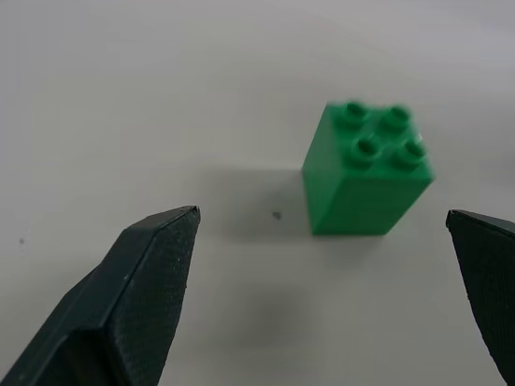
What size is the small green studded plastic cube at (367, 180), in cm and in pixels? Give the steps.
Physical span ~ 5.0 cm
Edges: (367, 105), (367, 235)
Span in the image = 235 - 105 = 130 px
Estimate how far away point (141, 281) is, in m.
0.065
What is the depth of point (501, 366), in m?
0.074
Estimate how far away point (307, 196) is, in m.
0.152
